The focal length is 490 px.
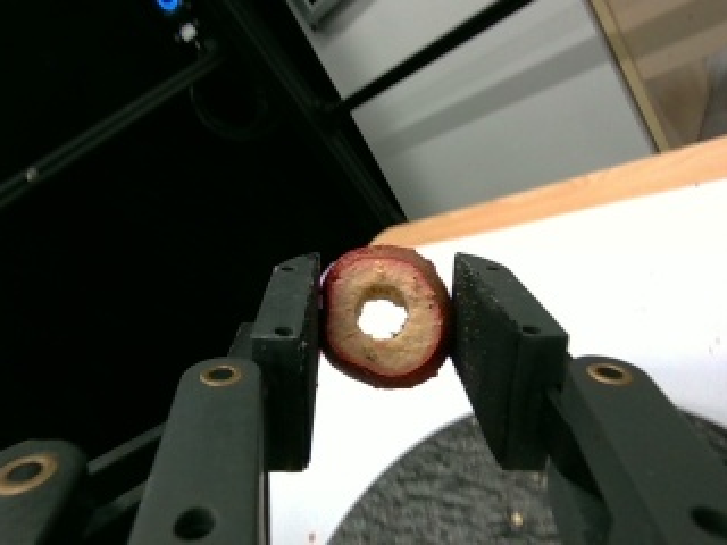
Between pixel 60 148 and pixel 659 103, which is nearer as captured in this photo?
pixel 60 148

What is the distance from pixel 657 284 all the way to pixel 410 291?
23.4 centimetres

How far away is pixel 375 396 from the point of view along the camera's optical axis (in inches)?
14.37

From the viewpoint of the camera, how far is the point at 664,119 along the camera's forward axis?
140.0 cm

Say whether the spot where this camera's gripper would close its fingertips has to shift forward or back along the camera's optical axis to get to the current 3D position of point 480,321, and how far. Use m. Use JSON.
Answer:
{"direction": "back", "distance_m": 0.020}

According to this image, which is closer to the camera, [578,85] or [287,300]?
[287,300]

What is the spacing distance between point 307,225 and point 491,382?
1.58 m

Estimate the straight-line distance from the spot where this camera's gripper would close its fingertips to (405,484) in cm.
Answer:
17.1

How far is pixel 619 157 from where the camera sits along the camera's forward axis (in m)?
1.46

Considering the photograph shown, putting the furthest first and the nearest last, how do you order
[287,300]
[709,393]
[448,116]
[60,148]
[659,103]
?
[448,116] → [659,103] → [60,148] → [709,393] → [287,300]

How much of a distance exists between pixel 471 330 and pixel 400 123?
5.831 feet

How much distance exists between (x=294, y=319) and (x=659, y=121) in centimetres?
158.9

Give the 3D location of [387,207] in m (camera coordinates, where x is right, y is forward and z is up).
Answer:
(0.081, 1.707, 0.223)

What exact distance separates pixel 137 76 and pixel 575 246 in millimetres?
1335

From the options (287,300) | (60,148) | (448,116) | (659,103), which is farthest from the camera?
(448,116)

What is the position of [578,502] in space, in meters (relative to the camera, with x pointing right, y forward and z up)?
(0.029, 0.067, -0.031)

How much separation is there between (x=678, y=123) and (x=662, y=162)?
4.282 feet

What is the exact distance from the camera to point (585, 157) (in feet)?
4.96

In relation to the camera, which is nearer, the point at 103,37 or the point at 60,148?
the point at 60,148

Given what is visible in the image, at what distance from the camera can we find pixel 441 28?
1455 millimetres

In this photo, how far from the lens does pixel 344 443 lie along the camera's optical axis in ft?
1.12

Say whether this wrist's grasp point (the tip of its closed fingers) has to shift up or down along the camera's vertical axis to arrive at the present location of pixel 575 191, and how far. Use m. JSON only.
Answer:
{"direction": "up", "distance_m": 0.082}

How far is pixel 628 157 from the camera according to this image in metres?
1.44

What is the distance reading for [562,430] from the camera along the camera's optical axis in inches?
2.82

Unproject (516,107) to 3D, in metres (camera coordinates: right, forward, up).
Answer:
(0.471, 1.529, 0.507)

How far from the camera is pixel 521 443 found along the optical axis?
0.08 meters

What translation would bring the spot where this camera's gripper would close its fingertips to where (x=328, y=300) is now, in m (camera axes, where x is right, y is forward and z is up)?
(-0.013, 0.001, 0.002)
